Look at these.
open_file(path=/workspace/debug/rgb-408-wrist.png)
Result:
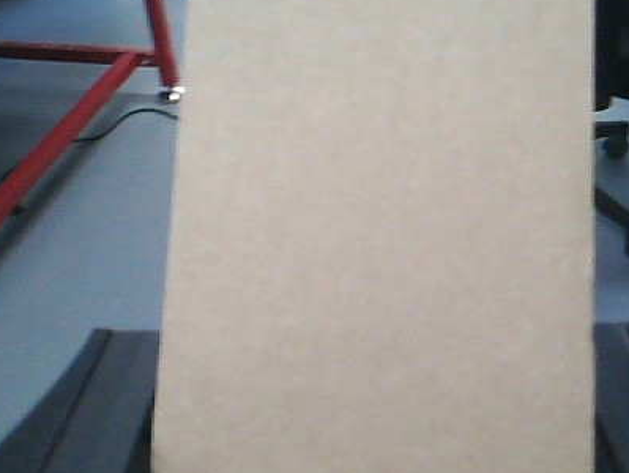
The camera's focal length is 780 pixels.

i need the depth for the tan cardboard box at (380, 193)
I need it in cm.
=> Looks like 7.9 centimetres.
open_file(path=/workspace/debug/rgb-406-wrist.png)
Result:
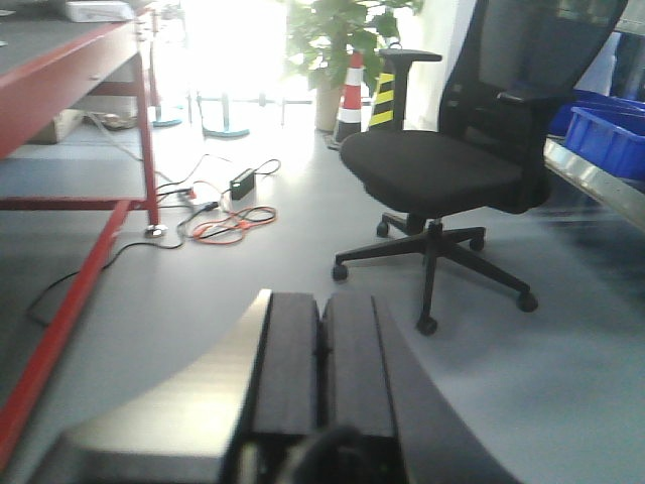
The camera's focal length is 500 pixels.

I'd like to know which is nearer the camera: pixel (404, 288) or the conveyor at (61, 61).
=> The conveyor at (61, 61) is closer to the camera.
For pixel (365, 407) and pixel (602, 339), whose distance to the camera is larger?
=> The more distant is pixel (602, 339).
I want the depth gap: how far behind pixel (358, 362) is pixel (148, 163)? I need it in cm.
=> 160.9 centimetres farther.
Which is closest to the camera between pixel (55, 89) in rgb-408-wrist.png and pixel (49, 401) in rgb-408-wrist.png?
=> Closer: pixel (49, 401) in rgb-408-wrist.png
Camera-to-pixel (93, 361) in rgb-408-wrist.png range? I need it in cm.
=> Its depth is about 9.6 centimetres.
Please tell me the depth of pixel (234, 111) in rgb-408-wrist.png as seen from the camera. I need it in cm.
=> Roughly 8.1 centimetres.
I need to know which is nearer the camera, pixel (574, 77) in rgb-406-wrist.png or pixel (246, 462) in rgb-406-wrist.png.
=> It's pixel (246, 462) in rgb-406-wrist.png.
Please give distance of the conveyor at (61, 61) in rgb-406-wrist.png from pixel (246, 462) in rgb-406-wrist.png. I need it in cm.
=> Around 94.8 centimetres, point to point.
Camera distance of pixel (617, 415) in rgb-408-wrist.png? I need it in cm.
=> 8.6 centimetres, roughly.
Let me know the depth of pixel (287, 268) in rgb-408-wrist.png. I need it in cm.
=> About 8.0 centimetres.
